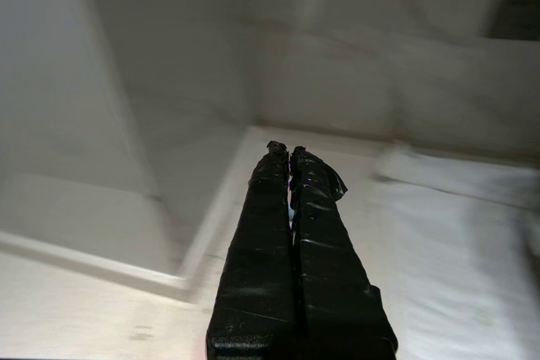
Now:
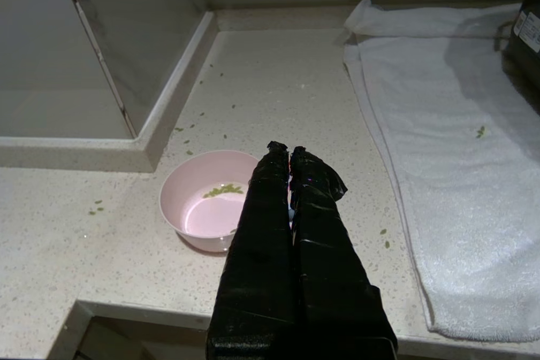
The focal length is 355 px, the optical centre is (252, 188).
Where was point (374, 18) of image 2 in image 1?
[402, 164]
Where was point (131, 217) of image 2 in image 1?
[168, 351]
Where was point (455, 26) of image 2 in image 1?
[478, 186]
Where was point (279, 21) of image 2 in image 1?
[320, 141]
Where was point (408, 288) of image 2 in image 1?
out of view
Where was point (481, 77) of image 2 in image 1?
[494, 250]
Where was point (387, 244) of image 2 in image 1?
out of view
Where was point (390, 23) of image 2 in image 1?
[420, 169]
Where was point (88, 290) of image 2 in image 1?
out of view
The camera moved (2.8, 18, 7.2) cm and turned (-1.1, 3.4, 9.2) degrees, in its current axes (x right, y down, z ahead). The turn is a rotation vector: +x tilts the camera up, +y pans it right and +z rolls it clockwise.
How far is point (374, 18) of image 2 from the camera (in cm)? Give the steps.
In image 1: (402, 164)
Lens distortion: small
With the camera's turn undone = (402, 164) rotated by (1.1, -3.4, -9.2) degrees = (372, 136)
Shift in y = 136 - 18 = 118 px
Pixels from centre = 136 - 188 = -52 px
Depth = (focal length * move down - pixels from centre * move ahead) / shift = (355 * 18 - (-52) * 7.2) / 118 = (6390 - (-374.4)) / 118 = 6764.4 / 118 = 57.3 cm
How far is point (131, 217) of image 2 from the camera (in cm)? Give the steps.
In image 1: (168, 351)
Lens distortion: small
With the camera's turn undone = (168, 351) rotated by (1.1, -3.4, -9.2) degrees = (173, 358)
Shift in y = 358 - 217 = 141 px
Pixels from centre = 358 - 188 = 170 px
Depth = (focal length * move down - pixels from centre * move ahead) / shift = (355 * 18 - 170 * 7.2) / 141 = (6390 - 1224) / 141 = 5166 / 141 = 36.6 cm
